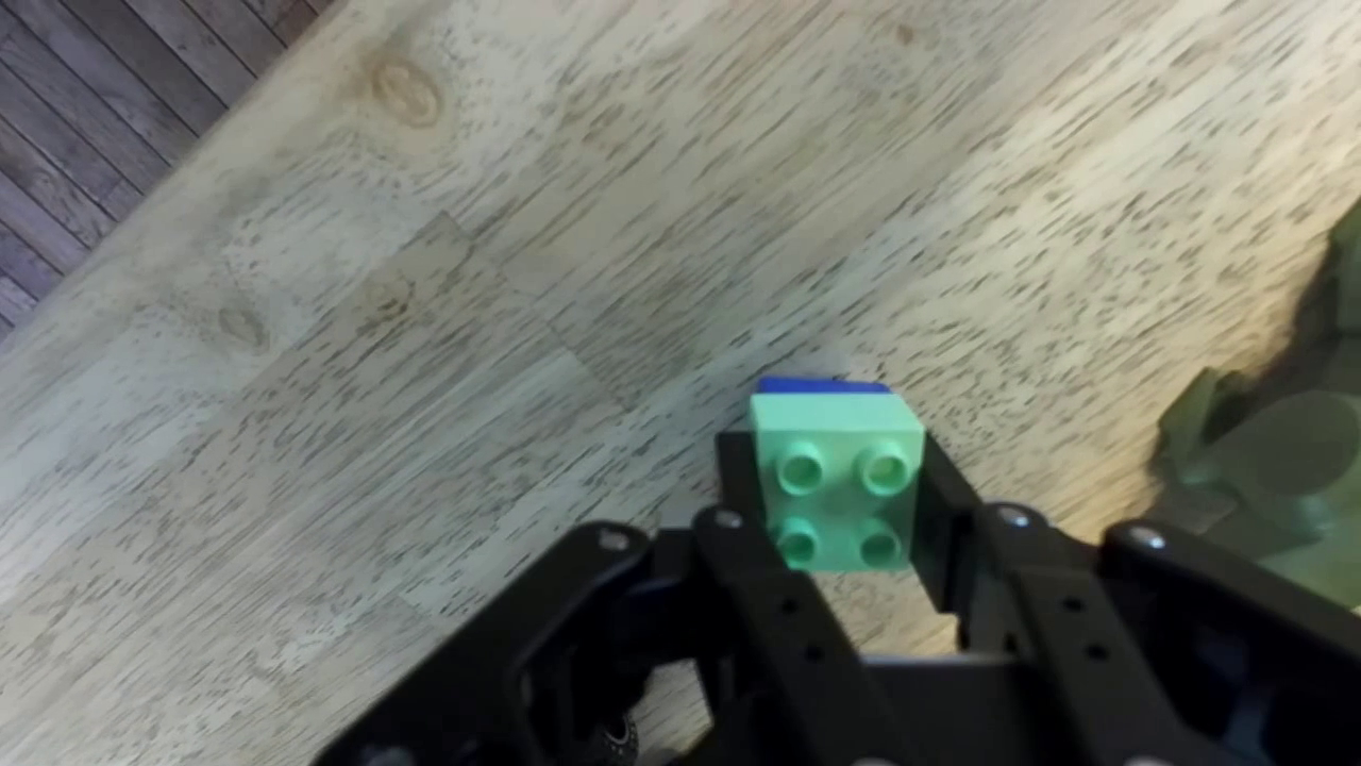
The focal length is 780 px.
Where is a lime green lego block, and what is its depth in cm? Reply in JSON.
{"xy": [841, 483], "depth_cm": 15.1}
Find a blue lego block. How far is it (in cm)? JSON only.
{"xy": [824, 385], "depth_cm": 18.0}
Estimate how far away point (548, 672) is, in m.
0.10
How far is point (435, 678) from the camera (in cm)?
9.1
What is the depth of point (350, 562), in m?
0.20
